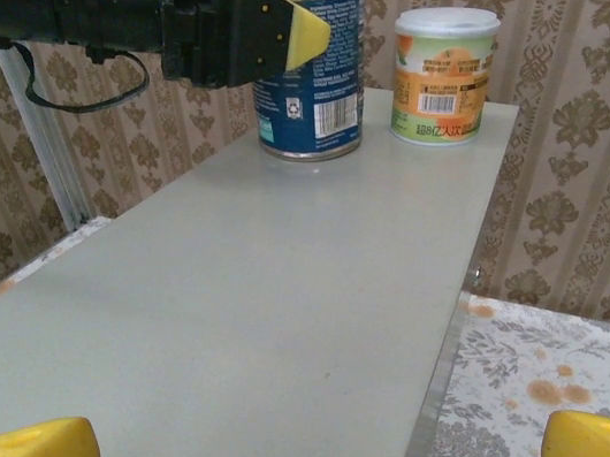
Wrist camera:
Counting objects from the left edge of the photo, would the blue-labelled can at 312,82 be counted before the orange can at 441,76? yes
If the blue-labelled can at 312,82 is struck on the side facing toward the orange can at 441,76, which way does it get knocked from the camera's view, left or right? left
